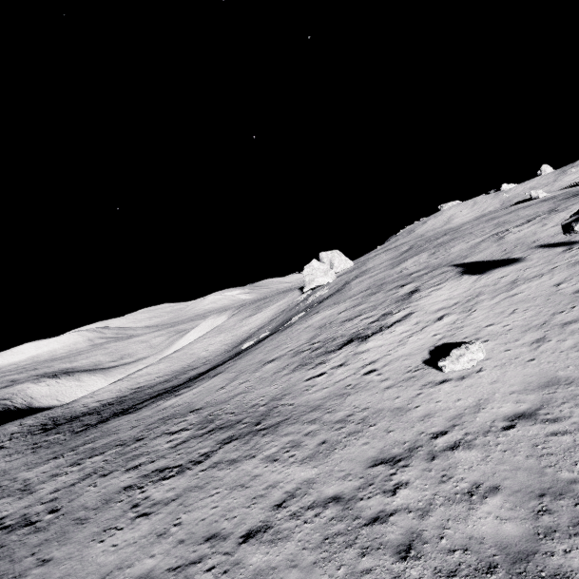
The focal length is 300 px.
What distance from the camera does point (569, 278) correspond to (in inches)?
603

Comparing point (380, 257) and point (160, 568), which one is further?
point (380, 257)

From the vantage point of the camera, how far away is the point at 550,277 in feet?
53.8

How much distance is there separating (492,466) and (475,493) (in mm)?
968

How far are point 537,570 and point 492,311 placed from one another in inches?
496

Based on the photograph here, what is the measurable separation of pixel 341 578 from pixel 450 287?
64.0 feet

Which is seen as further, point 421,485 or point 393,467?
point 393,467

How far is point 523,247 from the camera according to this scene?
75.7 ft

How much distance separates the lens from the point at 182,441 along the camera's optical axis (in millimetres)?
17188

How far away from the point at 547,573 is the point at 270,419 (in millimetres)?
11401

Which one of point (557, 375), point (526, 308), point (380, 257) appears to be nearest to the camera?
point (557, 375)

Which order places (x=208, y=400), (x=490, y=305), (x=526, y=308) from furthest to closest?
(x=208, y=400)
(x=490, y=305)
(x=526, y=308)

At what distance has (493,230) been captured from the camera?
1272 inches

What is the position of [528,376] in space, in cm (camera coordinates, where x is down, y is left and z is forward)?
(295, -808, 1028)

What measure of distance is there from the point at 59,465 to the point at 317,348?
67.7ft

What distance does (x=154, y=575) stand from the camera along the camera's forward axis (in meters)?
8.60

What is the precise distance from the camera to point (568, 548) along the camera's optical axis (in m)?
5.51

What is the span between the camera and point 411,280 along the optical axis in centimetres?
2840

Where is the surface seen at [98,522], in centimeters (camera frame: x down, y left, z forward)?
(959, 785, 1239)

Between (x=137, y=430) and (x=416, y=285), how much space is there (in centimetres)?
2520

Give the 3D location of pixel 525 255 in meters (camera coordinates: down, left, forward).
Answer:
(-2.34, -16.39, 21.21)

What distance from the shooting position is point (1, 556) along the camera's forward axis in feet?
41.2

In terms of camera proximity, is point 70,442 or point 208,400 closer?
point 208,400
